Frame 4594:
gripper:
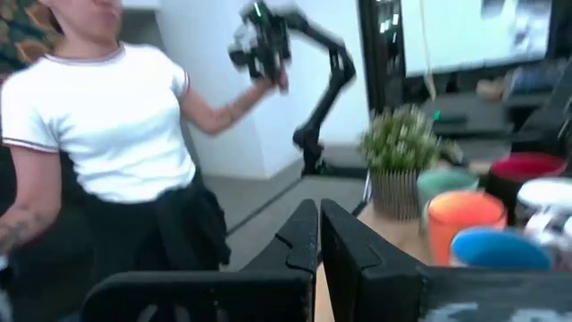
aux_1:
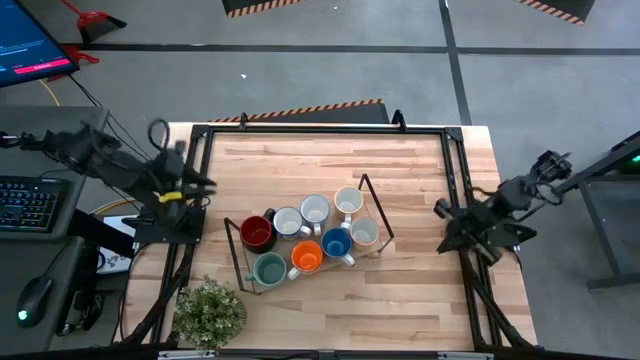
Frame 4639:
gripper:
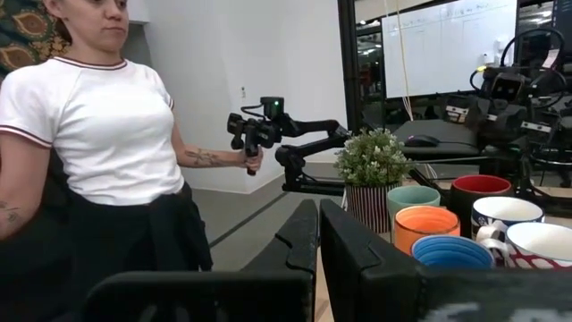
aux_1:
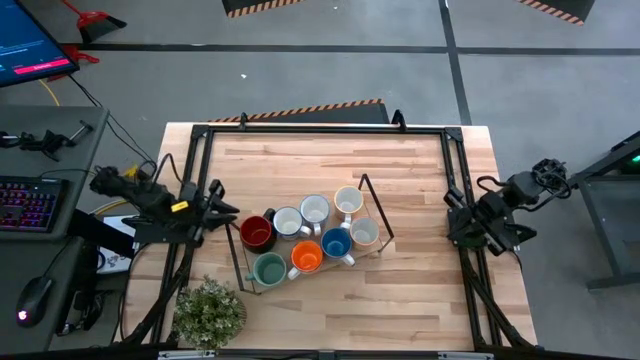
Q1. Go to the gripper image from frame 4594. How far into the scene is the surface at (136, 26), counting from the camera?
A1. About 10.7ft.

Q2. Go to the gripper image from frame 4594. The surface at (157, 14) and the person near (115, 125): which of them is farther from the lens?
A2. The surface at (157, 14).

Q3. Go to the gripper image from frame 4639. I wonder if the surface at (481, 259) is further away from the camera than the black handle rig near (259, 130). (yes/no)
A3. No.

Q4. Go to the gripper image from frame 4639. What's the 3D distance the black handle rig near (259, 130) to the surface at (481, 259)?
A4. About 2.1ft.

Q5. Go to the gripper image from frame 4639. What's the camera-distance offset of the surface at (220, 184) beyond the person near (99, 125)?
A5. About 9.1ft.

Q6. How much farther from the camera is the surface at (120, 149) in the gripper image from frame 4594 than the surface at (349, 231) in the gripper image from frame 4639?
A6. 2.0ft.

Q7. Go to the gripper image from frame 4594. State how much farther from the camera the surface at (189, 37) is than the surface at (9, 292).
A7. About 6.8ft.

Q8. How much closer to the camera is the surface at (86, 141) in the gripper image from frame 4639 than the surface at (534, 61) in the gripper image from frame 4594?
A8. 6.3ft.

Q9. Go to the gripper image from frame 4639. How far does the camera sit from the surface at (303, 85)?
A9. About 10.6ft.

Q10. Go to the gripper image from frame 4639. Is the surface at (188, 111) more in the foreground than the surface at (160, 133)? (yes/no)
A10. No.

